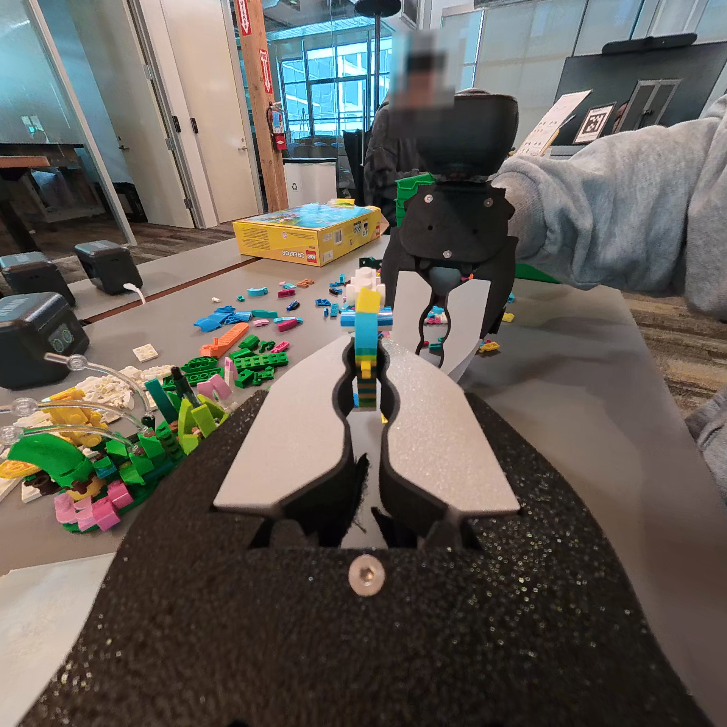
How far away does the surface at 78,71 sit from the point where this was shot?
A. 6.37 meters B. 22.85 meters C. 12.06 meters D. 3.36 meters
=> D
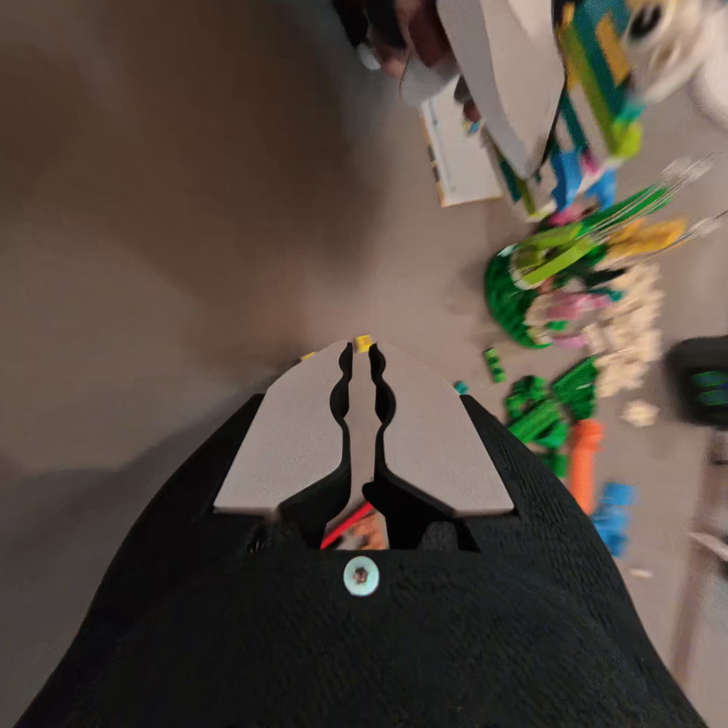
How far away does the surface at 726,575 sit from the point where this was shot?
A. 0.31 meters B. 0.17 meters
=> A
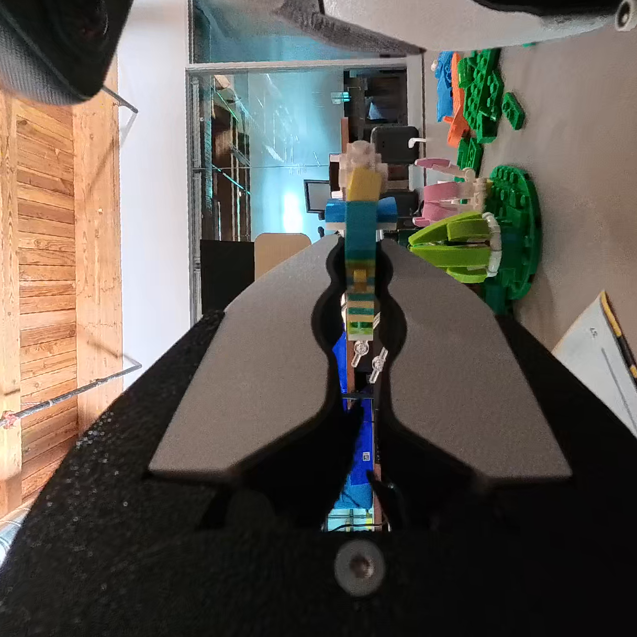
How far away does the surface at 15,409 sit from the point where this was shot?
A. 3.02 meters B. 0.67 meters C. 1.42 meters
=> A
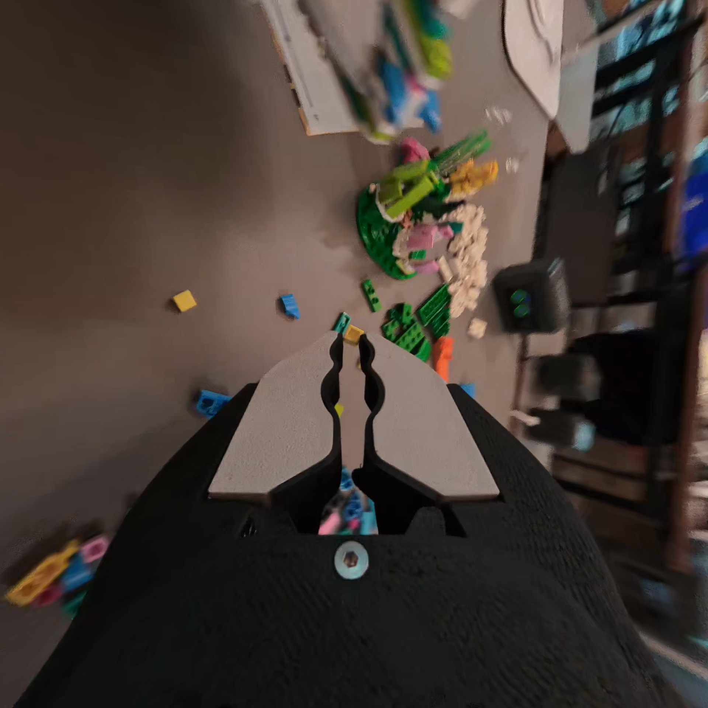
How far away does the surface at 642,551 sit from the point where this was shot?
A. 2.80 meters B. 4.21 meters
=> A
